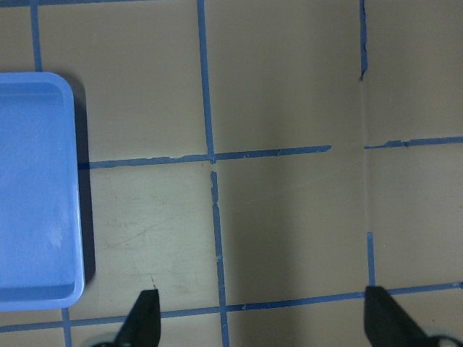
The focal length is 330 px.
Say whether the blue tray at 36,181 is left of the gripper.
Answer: yep
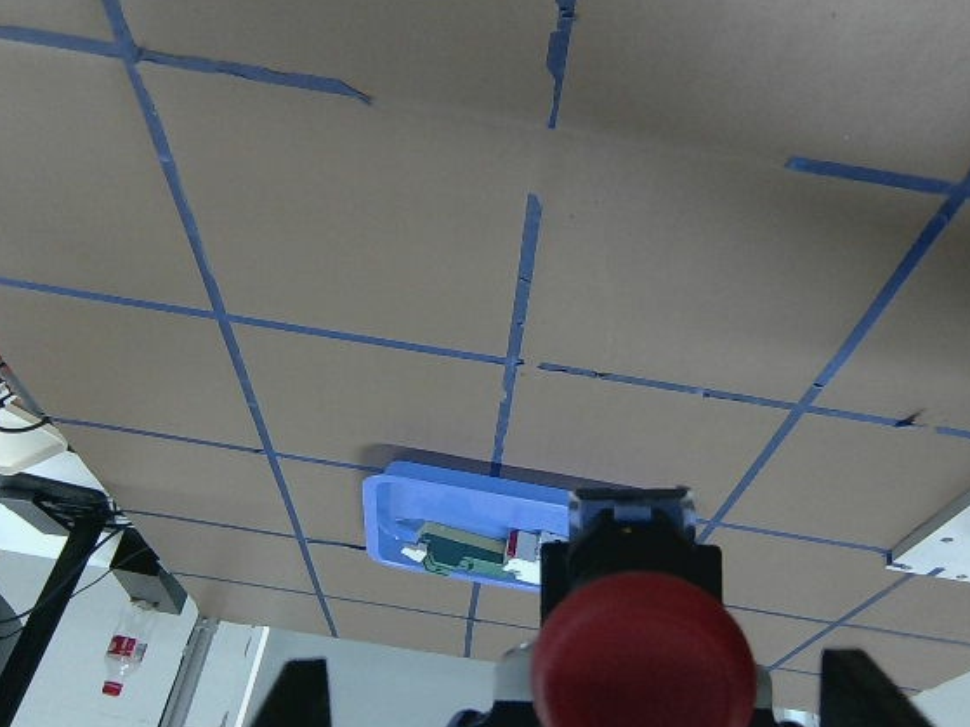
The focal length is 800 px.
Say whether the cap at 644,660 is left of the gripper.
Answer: nope
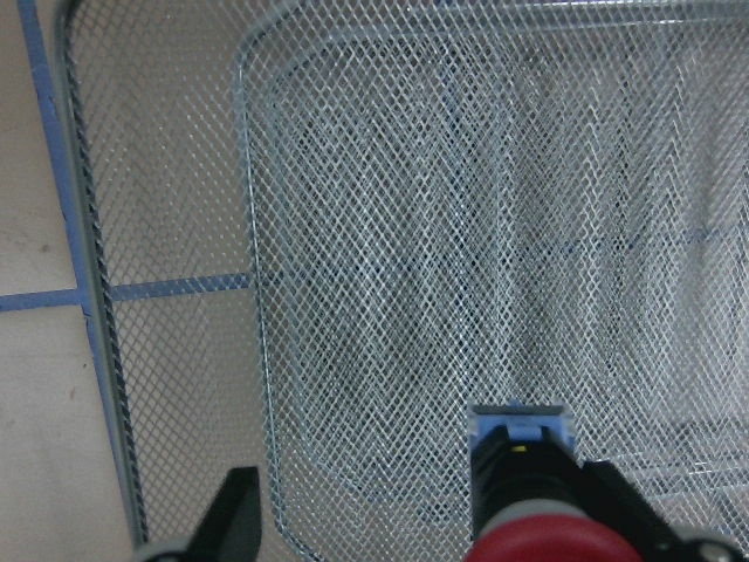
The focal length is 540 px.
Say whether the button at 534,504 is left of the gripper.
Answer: nope
